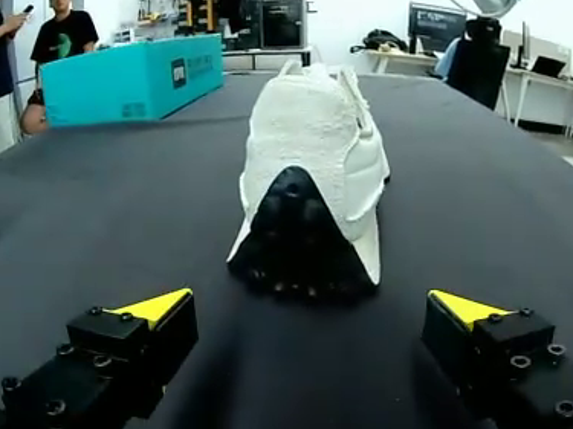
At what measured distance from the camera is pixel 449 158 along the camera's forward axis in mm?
351

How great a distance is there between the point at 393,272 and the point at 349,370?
78 millimetres

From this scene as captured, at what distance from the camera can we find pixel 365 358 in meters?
0.144

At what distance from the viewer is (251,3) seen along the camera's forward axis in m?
2.357

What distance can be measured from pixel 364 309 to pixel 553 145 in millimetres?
3705

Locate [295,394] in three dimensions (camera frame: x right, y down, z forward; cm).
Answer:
(0.3, 8.2, 12.9)

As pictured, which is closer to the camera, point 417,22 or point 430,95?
point 430,95

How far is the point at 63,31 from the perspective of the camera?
5.717 ft

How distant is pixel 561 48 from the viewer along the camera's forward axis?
2.217m

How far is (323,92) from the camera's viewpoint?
136 mm

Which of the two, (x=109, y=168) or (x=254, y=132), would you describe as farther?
(x=109, y=168)

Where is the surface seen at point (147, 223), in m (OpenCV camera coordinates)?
(-0.113, 0.010, 0.247)

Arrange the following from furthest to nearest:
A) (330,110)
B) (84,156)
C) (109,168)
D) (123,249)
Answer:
1. (84,156)
2. (109,168)
3. (123,249)
4. (330,110)

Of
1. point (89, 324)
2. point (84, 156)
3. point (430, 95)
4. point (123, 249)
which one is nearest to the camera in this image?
point (89, 324)

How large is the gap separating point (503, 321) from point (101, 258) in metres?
0.236

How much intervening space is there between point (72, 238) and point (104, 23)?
3885 millimetres

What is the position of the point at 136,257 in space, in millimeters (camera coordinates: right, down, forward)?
(-106, 33, 211)

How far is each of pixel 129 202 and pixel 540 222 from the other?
376mm

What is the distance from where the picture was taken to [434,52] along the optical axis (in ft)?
8.336

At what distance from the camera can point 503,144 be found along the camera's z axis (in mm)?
395

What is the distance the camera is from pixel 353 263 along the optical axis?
0.169m

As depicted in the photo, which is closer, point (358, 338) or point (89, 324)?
point (89, 324)

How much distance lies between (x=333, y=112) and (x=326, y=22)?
3218 mm
